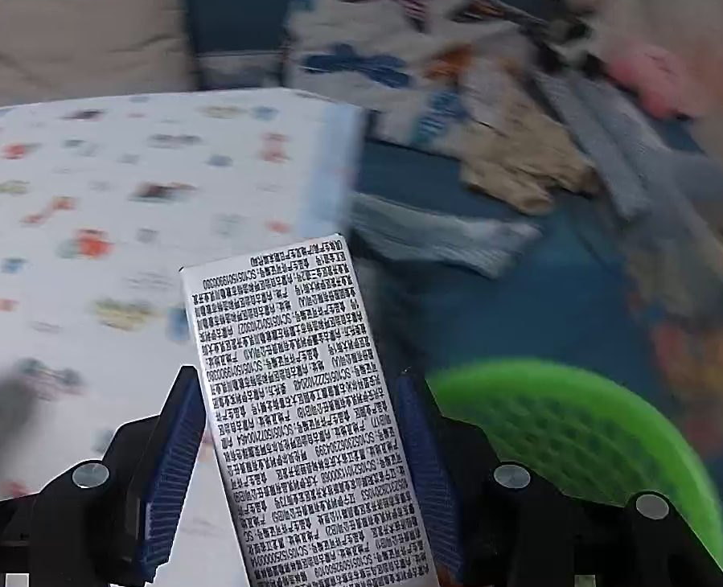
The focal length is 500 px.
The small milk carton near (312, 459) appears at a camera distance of 4.0in.
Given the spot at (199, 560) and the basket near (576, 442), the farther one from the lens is the basket near (576, 442).
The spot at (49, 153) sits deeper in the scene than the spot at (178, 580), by 9.1in.
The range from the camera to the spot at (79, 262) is 13.4in.
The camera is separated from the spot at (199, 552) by 8.7in.
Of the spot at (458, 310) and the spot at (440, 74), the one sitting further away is the spot at (440, 74).
